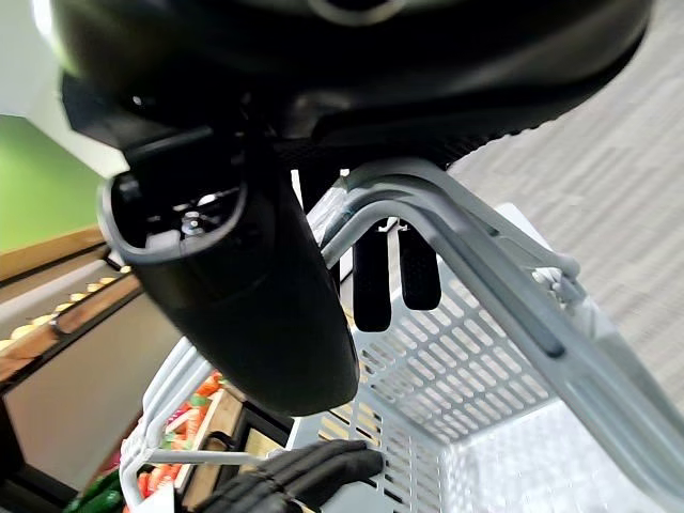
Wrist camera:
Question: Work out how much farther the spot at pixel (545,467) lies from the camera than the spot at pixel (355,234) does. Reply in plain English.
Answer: Depth difference is 205 millimetres.

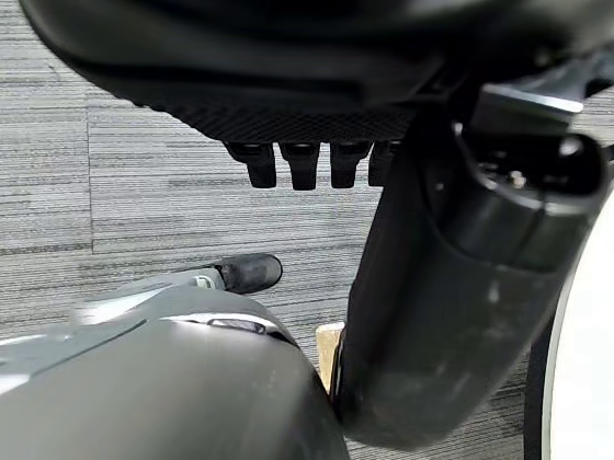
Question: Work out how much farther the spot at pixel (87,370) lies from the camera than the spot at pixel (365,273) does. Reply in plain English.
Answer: Depth difference is 27 millimetres.

